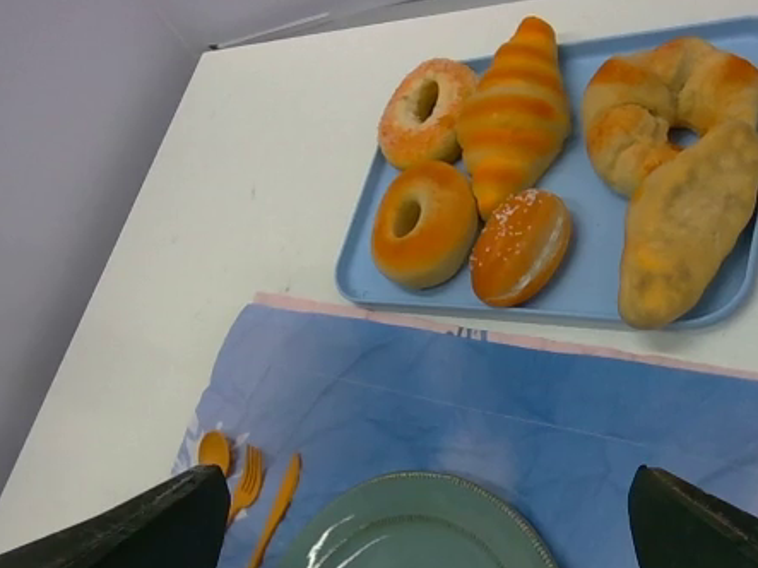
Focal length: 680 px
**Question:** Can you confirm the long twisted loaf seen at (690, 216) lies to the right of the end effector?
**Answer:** Yes

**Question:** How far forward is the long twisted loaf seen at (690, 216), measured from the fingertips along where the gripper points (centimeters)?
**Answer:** 23.2 centimeters

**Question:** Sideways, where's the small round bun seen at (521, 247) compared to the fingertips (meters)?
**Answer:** Right by 0.059 meters

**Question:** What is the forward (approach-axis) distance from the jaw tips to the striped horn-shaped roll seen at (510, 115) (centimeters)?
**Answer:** 35.9 centimeters

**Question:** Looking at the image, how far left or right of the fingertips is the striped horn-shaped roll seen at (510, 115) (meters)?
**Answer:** Right by 0.057 meters

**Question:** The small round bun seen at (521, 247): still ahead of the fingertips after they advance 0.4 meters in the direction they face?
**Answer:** No

